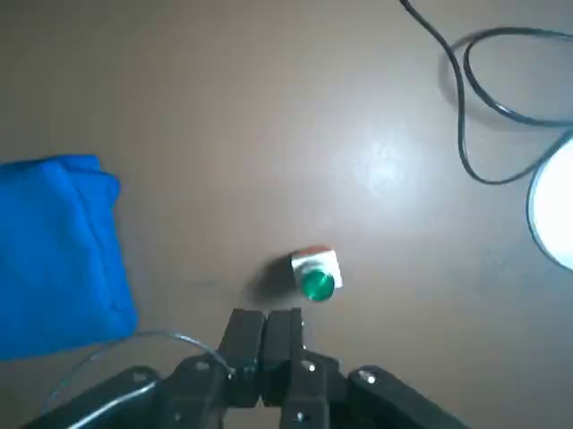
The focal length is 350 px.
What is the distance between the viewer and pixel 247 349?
11.4 centimetres

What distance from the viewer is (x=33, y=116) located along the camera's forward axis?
1.045 feet

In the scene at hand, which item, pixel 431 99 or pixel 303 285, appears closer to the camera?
pixel 303 285

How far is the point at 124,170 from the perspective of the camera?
323 mm

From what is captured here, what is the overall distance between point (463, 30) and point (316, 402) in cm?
33.2

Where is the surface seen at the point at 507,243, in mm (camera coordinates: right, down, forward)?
(205, 24, 323)

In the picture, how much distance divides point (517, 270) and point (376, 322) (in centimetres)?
14.2

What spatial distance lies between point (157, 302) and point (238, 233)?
10.8cm

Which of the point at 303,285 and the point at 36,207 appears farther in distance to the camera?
the point at 36,207

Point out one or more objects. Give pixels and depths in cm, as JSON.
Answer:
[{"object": "green button", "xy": [315, 278], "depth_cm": 25.2}]

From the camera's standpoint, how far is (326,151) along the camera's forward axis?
12.43 inches

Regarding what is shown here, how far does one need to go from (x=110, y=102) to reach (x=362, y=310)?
306mm

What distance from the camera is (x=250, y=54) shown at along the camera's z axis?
12.04 inches

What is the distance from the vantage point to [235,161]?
0.319m

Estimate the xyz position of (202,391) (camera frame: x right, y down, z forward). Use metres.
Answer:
(-0.022, 0.045, 0.089)

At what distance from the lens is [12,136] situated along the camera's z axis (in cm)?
32.2

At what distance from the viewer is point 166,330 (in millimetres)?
343

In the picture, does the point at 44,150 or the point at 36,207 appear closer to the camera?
the point at 36,207
